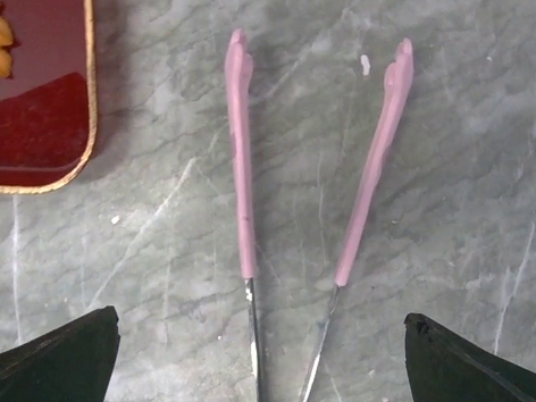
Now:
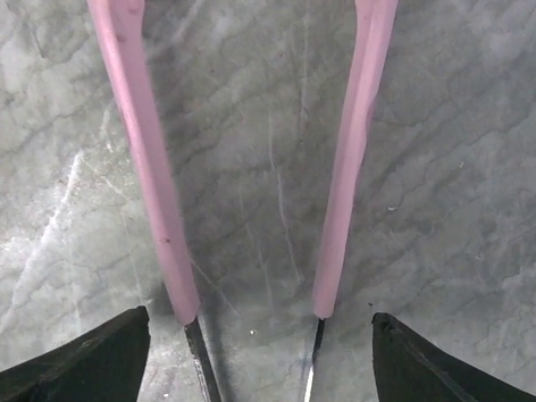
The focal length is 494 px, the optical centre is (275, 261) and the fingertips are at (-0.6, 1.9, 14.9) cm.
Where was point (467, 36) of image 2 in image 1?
[453, 116]
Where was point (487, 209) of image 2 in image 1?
[459, 230]
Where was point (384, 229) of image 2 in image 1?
[387, 236]
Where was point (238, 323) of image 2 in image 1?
[279, 289]
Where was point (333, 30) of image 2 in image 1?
[368, 102]
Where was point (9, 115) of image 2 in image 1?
[152, 129]
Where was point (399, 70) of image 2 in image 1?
[407, 132]
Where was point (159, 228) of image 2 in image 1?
[243, 211]
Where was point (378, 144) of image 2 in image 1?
[389, 177]
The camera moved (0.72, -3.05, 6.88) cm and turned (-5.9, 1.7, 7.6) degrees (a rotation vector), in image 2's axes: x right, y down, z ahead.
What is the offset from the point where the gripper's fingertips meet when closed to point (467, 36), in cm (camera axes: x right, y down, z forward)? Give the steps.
In image 1: (453, 116)
Lens distortion: small
With the camera's turn undone = (453, 116) rotated by (5.9, -1.7, -7.6) degrees = (419, 38)
Parallax in x = 419 - 467 = -48 px
Pixels from centre = 419 - 275 = 144 px
Depth = (focal length × move right - pixels from centre × move ahead) / parallax = (494 × 0.72 - 144 × 6.88) / (-48) = (355.68 - 990.72) / (-48) = -635.04 / (-48) = 13.2 cm
Right of the camera = (x - centre x) × depth / focal length = (467 - 275) × 13.2 / 494 = 5.1 cm
Down from the camera = (y - centre y) × depth / focal length = (36 - 261) × 13.2 / 494 = -6.0 cm
From the fingertips = (right, down, depth) - fingertips = (5.1, -6.0, 13.2) - (-0.6, 1.9, 14.9) = (5.7, -7.9, -1.7) cm
Would closing now pinch that exact spot? no
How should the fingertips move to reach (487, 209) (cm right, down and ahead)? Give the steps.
In image 1: (459, 230)
Lens distortion: small
With the camera's turn undone = (459, 230) rotated by (5.9, -1.7, -7.6) degrees = (436, 156)
Parallax in y = 156 - 209 = -53 px
Pixels from centre = 156 - 261 = -105 px
Depth = (focal length × move down - pixels from centre × move ahead) / parallax = (494 × (-3.05) - (-105) × 6.88) / (-53) = (-1506.7 - (-722.4)) / (-53) = -784.3 / (-53) = 14.8 cm
Right of the camera = (x - centre x) × depth / focal length = (487 - 275) × 14.8 / 494 = 6.4 cm
Down from the camera = (y - centre y) × depth / focal length = (209 - 261) × 14.8 / 494 = -1.6 cm
From the fingertips = (right, down, depth) - fingertips = (6.4, -1.6, 14.8) - (-0.6, 1.9, 14.9) = (7.0, -3.5, -0.1) cm
Would closing now pinch that exact spot? no
